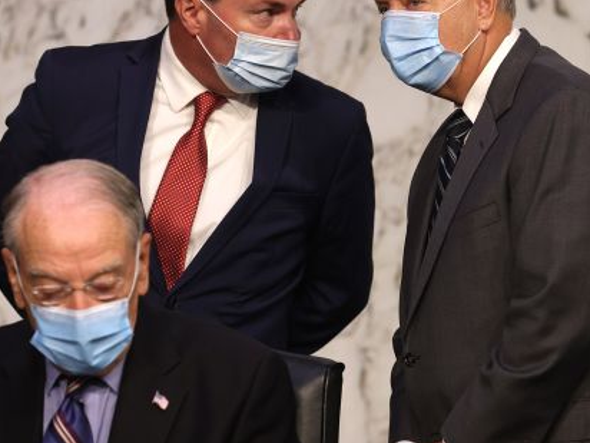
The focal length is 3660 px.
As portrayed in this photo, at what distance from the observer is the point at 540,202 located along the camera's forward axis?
20.4 ft

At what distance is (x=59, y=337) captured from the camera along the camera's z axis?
20.1 ft

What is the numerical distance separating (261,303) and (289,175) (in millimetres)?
269

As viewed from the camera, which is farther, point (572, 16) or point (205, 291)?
point (572, 16)

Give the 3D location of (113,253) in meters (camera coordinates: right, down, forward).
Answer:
(-0.31, 0.05, 6.19)

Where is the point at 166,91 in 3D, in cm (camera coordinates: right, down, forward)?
(-27, -27, 766)

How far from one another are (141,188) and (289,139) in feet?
1.11

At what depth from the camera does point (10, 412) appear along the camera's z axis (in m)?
6.24

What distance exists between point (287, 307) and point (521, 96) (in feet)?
4.24

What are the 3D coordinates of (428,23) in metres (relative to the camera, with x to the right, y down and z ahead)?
(0.24, -0.36, 6.60)

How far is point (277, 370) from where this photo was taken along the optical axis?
6187 millimetres

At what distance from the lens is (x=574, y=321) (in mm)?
6127

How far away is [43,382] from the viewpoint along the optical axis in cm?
633

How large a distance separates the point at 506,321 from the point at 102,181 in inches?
28.9

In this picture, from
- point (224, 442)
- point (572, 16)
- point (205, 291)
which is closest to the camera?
point (224, 442)

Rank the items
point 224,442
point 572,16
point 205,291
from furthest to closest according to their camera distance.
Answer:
point 572,16 > point 205,291 > point 224,442

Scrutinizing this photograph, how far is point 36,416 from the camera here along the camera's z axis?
6.24 metres

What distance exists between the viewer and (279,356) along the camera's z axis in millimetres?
6324

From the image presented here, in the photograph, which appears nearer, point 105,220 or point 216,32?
point 105,220

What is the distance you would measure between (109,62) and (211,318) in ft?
2.34

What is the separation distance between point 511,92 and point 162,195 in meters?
1.15

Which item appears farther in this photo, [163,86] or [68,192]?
[163,86]

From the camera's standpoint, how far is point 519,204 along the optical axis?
629cm
